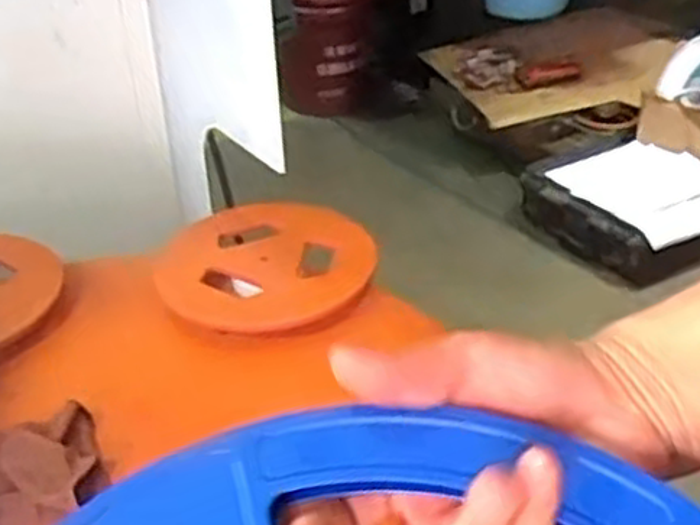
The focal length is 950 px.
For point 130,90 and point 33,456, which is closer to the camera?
point 33,456

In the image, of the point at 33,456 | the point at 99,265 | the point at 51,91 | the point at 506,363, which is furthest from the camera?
the point at 51,91

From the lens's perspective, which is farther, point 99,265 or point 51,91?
point 51,91

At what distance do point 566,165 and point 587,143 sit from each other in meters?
0.23

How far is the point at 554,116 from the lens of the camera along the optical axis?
93.10 inches

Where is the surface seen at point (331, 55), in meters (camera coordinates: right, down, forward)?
(-0.051, -0.587, 2.676)

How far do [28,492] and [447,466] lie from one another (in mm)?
673

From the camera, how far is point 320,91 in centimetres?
274.2

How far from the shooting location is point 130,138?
1536 millimetres

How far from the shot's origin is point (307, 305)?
3.670ft

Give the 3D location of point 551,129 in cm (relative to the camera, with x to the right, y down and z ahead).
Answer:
(50.4, -33.3, 235.7)

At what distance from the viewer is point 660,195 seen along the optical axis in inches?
80.44

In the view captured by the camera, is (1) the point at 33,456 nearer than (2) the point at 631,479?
No

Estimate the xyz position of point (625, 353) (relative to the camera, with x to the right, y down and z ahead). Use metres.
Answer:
(0.106, 0.035, 0.366)

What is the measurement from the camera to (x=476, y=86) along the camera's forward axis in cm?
246.4

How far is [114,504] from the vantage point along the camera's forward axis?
34.0 cm

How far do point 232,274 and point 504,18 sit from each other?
1.84 meters

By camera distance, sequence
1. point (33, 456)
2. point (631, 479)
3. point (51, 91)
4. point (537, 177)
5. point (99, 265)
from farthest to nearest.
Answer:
point (537, 177) > point (51, 91) > point (99, 265) > point (33, 456) > point (631, 479)

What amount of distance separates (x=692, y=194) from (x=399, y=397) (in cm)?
185.2

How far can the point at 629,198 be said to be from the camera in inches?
80.69

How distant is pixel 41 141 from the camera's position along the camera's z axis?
1.44 m

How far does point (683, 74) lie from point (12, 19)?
1524 mm

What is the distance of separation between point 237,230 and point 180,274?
0.383 feet
